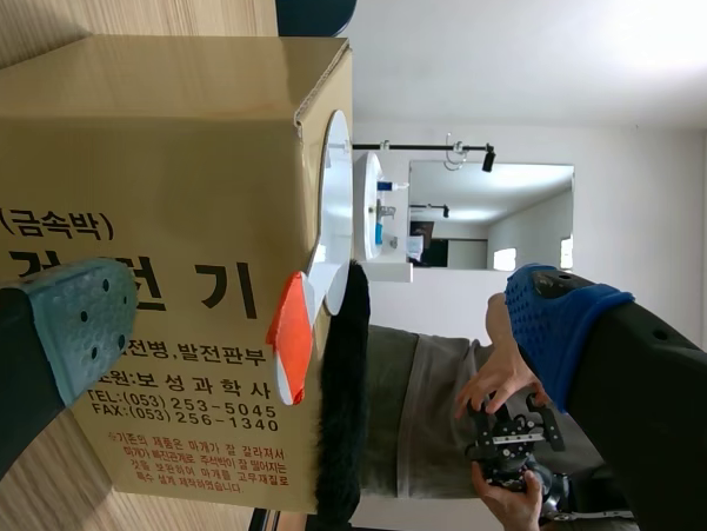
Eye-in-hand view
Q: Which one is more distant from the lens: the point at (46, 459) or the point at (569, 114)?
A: the point at (569, 114)
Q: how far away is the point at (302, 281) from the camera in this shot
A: 0.11 m
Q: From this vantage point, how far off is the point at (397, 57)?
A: 1.79 m
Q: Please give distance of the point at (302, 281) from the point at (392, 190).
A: 2.38 m
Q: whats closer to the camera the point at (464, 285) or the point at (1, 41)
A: the point at (1, 41)
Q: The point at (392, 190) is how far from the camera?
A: 2.45 m
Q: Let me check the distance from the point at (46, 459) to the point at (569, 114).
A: 2.47 m
